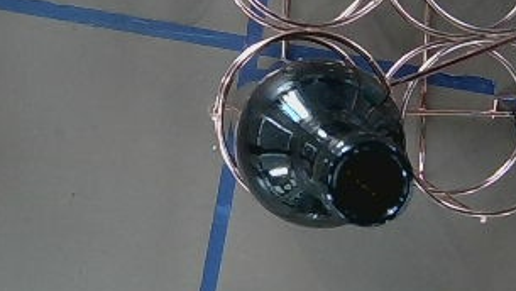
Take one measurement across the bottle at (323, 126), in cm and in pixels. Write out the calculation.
Physical size ≈ 7.0 cm
Edge pixels: (323, 61), (323, 225)
Size in pixels = 225 - 61 = 164 px
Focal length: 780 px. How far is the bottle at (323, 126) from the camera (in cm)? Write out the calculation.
Depth = focal length · physical size / size in pixels = 780 · 7.0 / 164 = 33.3 cm
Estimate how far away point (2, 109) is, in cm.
47.3
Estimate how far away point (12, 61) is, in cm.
47.1
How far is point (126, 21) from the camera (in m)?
0.47
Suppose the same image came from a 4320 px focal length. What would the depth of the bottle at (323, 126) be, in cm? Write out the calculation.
Depth = focal length · physical size / size in pixels = 4320 · 7.0 / 164 = 184.4 cm
